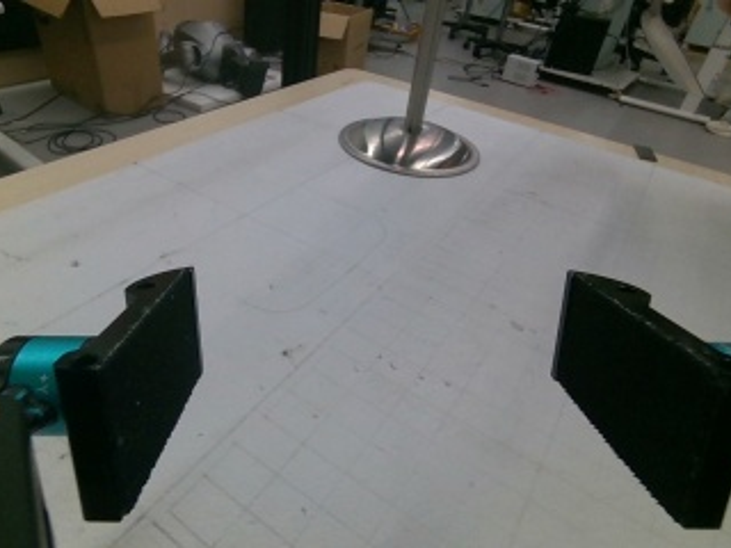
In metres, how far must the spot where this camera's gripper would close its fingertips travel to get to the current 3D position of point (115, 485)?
0.064

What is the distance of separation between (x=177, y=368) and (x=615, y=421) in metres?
0.076

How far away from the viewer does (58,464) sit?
202 millimetres

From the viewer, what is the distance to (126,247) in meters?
0.328

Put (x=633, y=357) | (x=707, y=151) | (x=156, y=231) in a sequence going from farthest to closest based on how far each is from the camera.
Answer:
(x=707, y=151) > (x=156, y=231) > (x=633, y=357)

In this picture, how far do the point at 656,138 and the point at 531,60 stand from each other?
35.46 inches

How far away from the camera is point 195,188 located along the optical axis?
404 mm

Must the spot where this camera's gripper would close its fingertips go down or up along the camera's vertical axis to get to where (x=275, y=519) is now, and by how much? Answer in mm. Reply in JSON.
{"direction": "down", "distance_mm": 93}

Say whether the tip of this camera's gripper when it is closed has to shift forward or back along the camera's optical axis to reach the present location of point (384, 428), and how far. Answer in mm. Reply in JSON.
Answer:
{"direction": "forward", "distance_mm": 129}

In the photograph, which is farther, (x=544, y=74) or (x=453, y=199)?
(x=544, y=74)

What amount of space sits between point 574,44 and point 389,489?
3.658 m

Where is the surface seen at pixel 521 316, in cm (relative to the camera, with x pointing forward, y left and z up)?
(32.8, -10.0, -2.7)

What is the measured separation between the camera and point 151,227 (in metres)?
0.352

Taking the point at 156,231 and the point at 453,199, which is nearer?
the point at 156,231

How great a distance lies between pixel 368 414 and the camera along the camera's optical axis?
0.248 m

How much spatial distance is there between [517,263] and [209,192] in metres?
0.250

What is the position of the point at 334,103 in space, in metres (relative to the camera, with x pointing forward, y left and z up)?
(0.617, 0.039, 0.212)

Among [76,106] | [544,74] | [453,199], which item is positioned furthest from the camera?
[544,74]

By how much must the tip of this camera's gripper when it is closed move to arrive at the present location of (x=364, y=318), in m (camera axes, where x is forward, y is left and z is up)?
(0.191, 0.002, -0.020)

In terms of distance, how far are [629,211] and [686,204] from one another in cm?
7.8

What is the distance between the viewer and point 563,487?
0.232 m

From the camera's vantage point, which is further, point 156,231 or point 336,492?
point 156,231

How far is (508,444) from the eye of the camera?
24.6 centimetres

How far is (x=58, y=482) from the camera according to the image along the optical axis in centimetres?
19.6

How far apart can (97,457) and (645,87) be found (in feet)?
13.564

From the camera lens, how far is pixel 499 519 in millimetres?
215

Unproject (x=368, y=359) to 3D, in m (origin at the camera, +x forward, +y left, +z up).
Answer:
(0.278, -0.001, -0.048)
